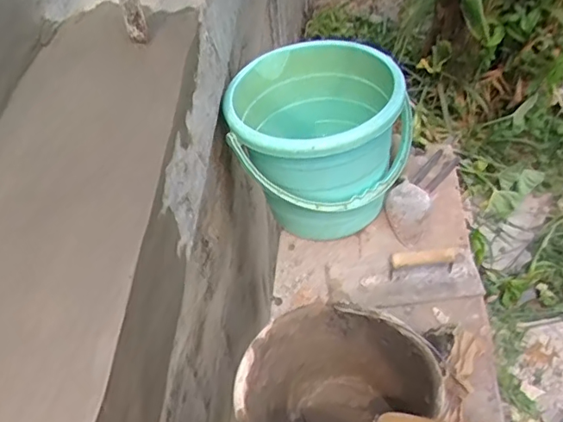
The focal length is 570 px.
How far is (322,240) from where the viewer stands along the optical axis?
107.3 centimetres

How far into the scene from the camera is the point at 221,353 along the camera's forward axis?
1041mm

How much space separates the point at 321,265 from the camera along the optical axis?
3.402ft

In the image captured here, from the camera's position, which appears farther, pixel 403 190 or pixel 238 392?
pixel 403 190

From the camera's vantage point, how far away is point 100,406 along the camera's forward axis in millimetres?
422

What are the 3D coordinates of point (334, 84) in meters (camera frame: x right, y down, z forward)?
(0.103, -0.242, 1.092)

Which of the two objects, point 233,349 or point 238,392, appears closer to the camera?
point 238,392

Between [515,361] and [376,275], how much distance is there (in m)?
1.54

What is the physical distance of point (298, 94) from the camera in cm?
114.5

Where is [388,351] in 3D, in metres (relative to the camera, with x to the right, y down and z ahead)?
(0.149, 0.197, 0.795)

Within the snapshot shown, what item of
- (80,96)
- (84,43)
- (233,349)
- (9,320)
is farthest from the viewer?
(233,349)

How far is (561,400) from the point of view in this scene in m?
2.20

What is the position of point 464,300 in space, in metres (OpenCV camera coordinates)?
(0.300, 0.147, 0.935)

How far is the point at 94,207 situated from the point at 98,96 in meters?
0.16

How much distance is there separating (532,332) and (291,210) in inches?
69.69

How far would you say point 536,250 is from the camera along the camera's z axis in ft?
8.44

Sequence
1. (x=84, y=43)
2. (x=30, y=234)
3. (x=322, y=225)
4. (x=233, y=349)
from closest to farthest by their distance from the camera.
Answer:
(x=30, y=234) → (x=84, y=43) → (x=322, y=225) → (x=233, y=349)

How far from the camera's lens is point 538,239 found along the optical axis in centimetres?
264.5

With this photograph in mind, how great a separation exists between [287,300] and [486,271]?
1808 millimetres

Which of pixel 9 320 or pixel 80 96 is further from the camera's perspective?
pixel 80 96

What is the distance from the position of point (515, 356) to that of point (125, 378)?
2143 millimetres

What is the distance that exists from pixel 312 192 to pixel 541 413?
5.635ft

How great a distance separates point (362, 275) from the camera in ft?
3.32
